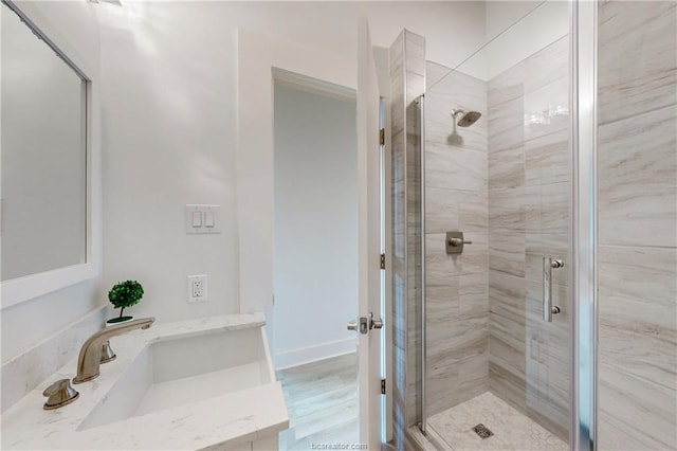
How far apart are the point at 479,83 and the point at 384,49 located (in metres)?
0.57

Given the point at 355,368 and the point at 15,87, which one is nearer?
the point at 15,87

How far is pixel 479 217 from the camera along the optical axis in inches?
60.8

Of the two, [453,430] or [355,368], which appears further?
[355,368]

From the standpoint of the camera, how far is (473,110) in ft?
4.92

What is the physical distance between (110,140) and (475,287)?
1.91m

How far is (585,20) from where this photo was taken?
660 mm

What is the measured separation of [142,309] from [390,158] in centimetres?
131

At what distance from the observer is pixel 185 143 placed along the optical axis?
1.17 meters

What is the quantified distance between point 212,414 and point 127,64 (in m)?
1.31

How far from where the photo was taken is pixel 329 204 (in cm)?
256

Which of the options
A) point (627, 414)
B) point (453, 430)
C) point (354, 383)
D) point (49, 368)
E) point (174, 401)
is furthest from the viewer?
point (354, 383)

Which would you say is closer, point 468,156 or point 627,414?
point 627,414

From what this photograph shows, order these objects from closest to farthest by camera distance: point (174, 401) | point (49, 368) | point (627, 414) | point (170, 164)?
point (627, 414) → point (49, 368) → point (174, 401) → point (170, 164)

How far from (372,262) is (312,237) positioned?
4.87 feet

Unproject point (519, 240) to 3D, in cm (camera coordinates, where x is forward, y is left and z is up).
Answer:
(146, -98, -8)

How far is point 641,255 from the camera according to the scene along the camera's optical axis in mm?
575

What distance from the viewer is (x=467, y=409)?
151 cm

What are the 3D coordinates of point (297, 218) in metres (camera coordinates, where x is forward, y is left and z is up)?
(2.44, 0.37, 0.06)

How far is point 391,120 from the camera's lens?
4.60ft

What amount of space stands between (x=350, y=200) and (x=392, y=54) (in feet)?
4.60

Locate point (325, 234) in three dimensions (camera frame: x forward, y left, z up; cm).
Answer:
(255, 13, -9)

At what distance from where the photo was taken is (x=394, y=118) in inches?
54.9
